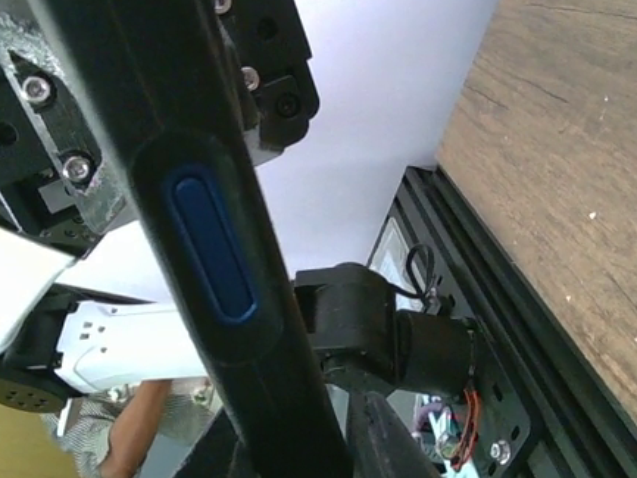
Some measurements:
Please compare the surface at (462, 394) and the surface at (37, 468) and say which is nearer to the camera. The surface at (462, 394).
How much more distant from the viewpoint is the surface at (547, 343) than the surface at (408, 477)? 32.1 cm.
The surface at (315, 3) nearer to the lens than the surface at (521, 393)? No.
